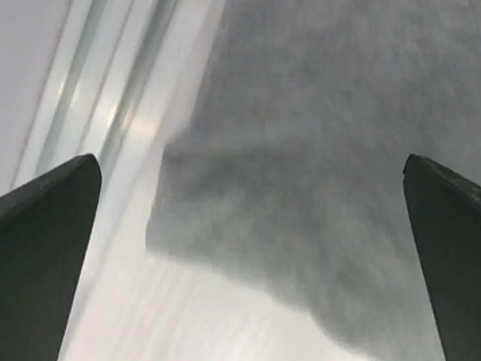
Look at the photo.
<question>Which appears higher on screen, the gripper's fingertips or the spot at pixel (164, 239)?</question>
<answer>The gripper's fingertips</answer>
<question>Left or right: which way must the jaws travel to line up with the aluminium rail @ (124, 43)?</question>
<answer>Left</answer>
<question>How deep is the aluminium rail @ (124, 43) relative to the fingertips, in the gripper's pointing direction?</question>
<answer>72 mm</answer>
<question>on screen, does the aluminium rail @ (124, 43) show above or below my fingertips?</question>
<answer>Above</answer>
